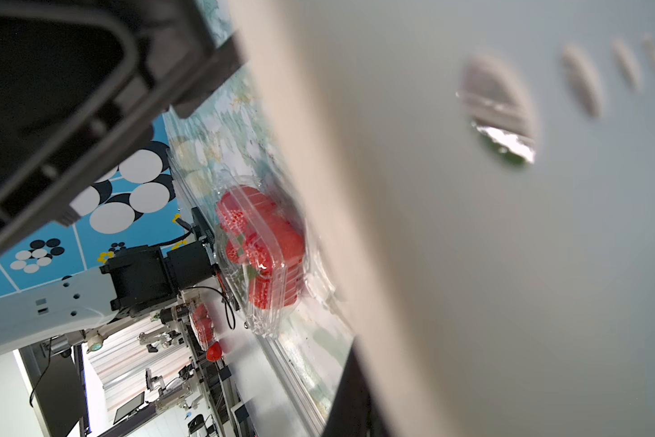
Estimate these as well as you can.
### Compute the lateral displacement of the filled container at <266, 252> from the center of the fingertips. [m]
left 0.061

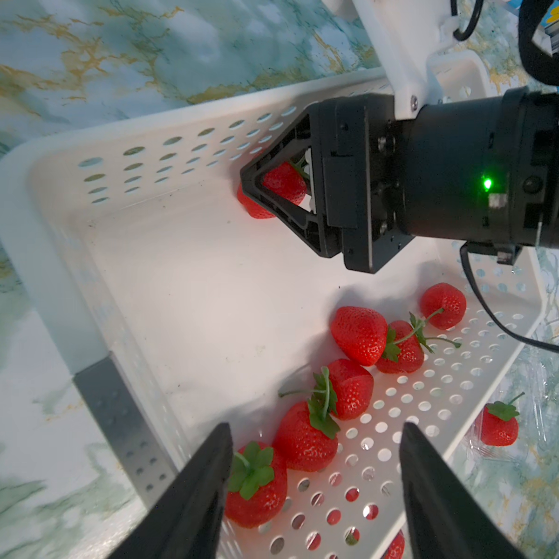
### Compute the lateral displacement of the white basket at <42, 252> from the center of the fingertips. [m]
left 0.080

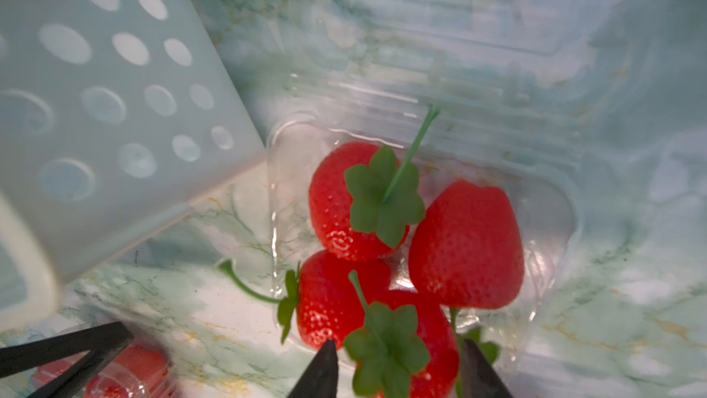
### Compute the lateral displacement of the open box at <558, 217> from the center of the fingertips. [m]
right 0.066

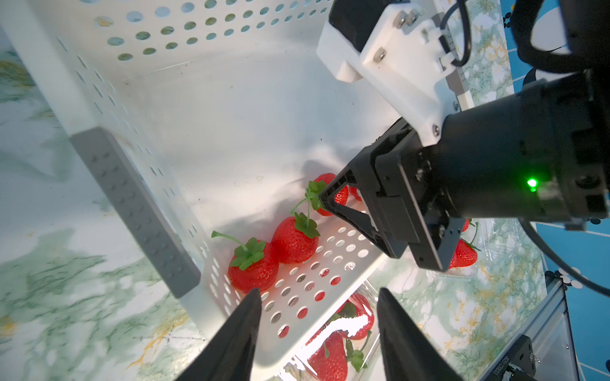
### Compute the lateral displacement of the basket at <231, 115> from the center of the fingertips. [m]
left 0.075

